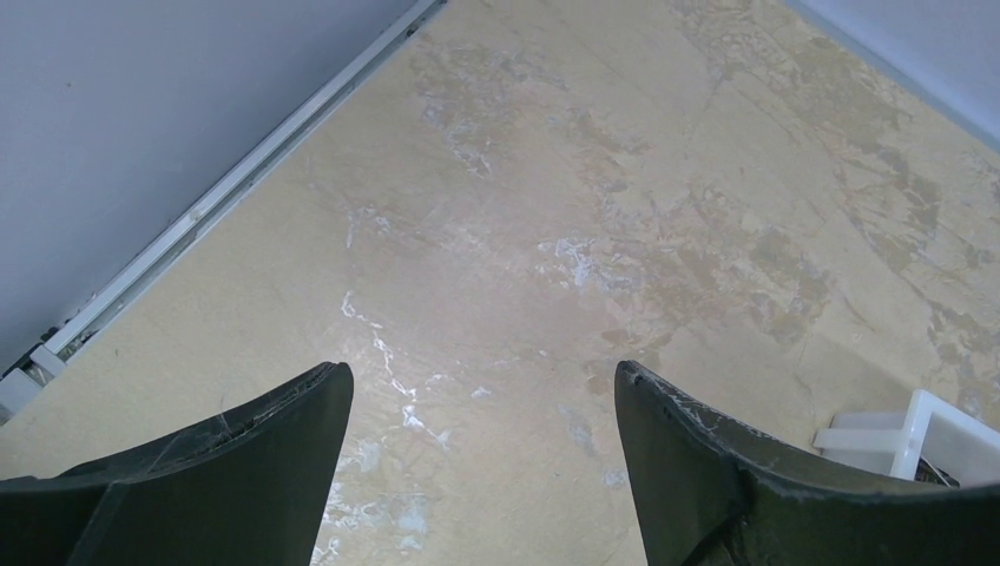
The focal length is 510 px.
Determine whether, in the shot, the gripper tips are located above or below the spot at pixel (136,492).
The gripper tips appear above the spot at pixel (136,492) in the shot.
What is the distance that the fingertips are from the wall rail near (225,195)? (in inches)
That's about 12.3 in.
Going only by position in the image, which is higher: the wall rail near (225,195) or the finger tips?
The wall rail near (225,195) is higher in the image.
